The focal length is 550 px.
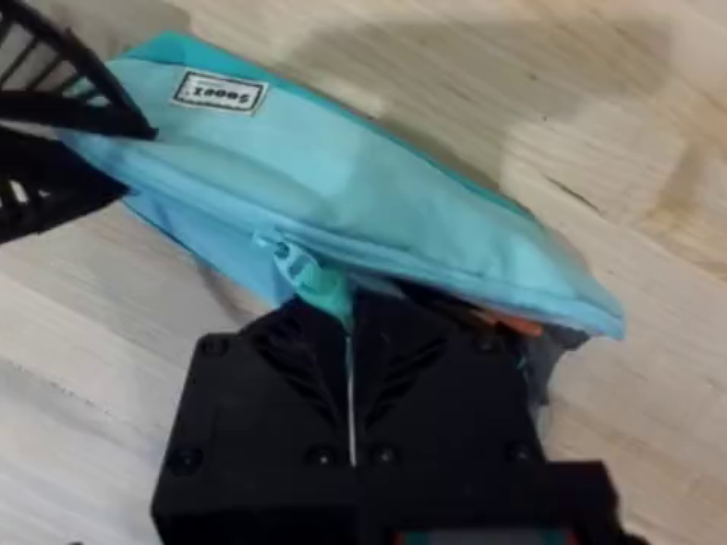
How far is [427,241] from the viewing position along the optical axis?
0.19 meters

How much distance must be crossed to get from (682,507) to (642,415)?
6.5 centimetres

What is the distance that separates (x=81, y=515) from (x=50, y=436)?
5.5 cm

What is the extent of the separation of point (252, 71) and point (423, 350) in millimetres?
139

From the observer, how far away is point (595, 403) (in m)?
0.30

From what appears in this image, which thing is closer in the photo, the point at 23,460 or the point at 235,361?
the point at 235,361

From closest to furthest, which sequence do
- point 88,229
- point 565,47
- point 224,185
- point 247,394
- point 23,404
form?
point 247,394
point 224,185
point 565,47
point 88,229
point 23,404

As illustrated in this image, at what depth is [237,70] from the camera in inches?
8.85

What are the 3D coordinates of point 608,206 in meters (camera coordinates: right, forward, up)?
(0.115, 0.265, 0.031)

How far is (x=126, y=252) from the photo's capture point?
10.91 inches

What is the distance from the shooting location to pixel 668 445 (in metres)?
0.30

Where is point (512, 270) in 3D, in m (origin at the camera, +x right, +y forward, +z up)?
(0.052, 0.197, 0.001)

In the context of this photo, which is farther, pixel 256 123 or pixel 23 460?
pixel 23 460

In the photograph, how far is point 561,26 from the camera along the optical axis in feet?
0.80

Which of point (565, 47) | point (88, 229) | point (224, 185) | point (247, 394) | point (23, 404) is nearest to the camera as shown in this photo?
point (247, 394)

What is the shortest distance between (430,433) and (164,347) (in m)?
0.20

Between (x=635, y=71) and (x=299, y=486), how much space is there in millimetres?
232

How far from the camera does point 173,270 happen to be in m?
0.28

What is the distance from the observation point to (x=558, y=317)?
0.20 meters

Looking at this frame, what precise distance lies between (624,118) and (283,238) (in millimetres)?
170

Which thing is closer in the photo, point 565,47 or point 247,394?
point 247,394

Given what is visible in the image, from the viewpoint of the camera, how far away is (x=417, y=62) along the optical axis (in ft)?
0.81

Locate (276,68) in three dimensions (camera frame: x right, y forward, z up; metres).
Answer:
(-0.040, 0.250, 0.093)
